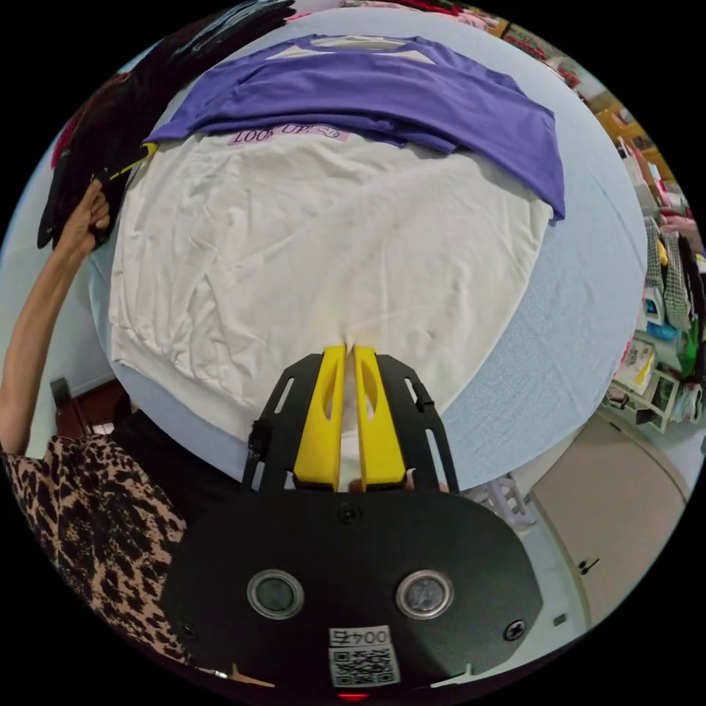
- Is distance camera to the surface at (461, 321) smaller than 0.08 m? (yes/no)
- no
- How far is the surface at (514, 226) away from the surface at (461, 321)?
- about 0.126 m
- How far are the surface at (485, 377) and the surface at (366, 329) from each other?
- about 0.142 m
